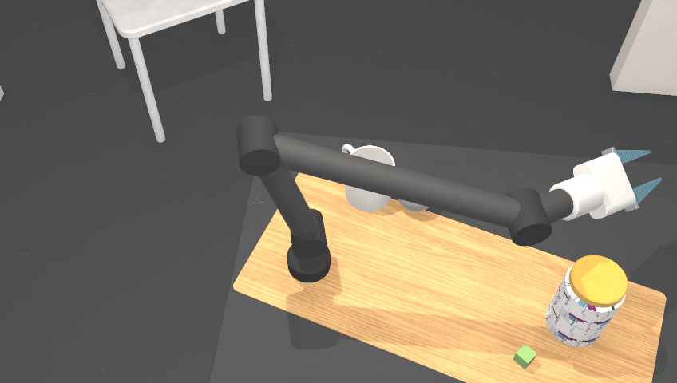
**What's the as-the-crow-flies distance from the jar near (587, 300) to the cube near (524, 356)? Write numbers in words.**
Thirteen centimetres

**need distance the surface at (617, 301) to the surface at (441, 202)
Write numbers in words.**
Twenty-nine centimetres

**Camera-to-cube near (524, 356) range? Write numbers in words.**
One hundred seven centimetres

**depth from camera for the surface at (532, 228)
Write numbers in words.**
Ninety-three centimetres

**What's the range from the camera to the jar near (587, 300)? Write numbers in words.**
One hundred centimetres

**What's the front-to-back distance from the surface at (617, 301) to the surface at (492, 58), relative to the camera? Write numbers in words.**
One hundred fifty-seven centimetres

